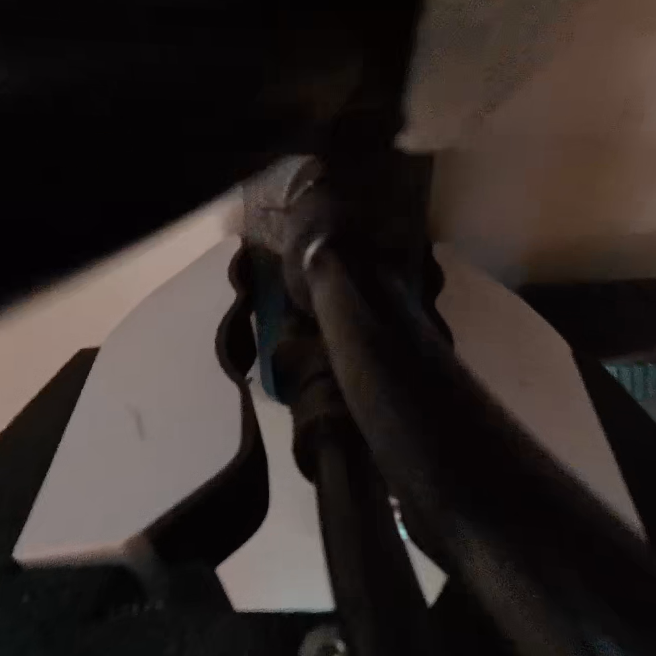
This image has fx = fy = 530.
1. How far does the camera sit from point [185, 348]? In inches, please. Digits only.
3.6
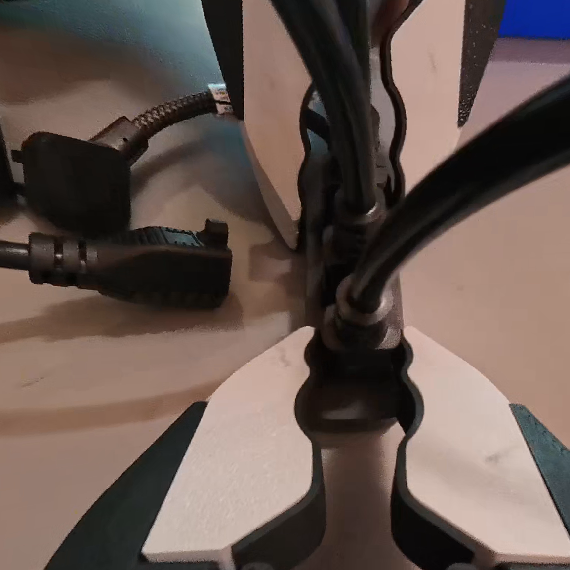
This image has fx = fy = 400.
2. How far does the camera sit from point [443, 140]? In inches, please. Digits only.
6.3
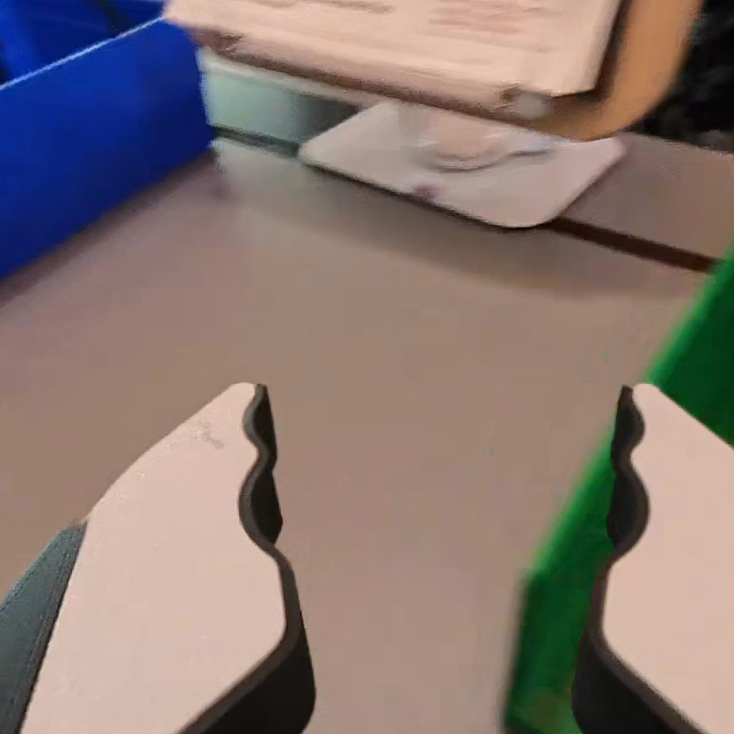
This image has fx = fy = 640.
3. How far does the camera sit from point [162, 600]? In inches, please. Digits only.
3.1
